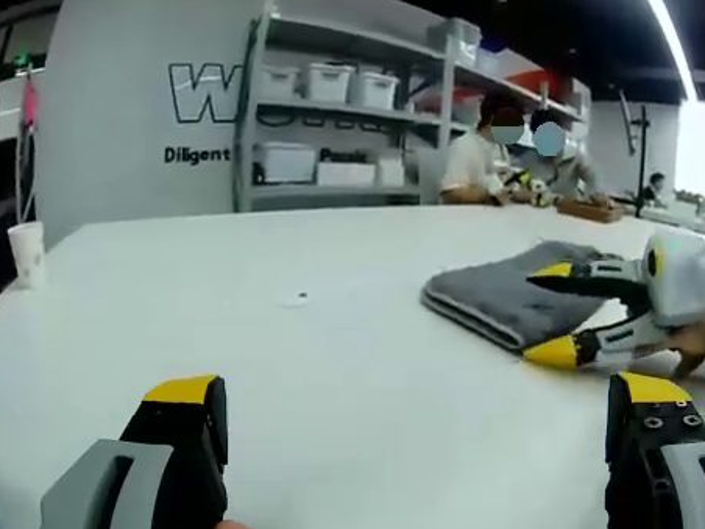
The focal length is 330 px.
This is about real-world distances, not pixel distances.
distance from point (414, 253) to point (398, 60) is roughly 2.56m
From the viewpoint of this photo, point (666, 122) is 3.31m away.
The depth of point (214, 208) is 2.41m.
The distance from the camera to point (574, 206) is 1.13m.
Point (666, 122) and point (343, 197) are 5.68m apart.
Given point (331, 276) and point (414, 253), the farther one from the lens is point (414, 253).
